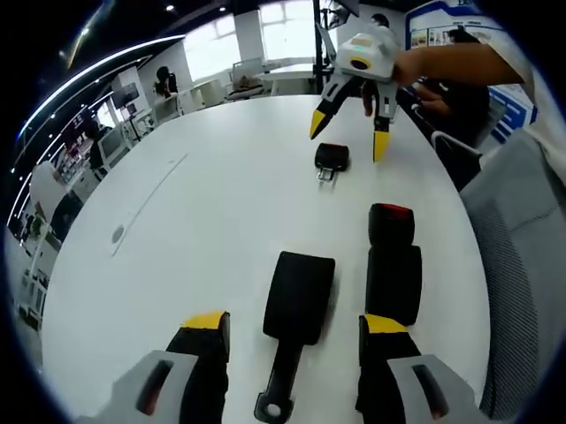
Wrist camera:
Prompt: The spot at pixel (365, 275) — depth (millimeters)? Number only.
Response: 171

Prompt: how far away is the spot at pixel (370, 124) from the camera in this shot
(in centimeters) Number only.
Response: 38.8

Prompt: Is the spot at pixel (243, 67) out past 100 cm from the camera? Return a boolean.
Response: true

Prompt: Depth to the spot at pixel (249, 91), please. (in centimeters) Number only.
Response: 215.4

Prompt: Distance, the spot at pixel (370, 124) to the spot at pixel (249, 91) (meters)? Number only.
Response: 2.554

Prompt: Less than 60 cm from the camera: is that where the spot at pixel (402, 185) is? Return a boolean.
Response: true

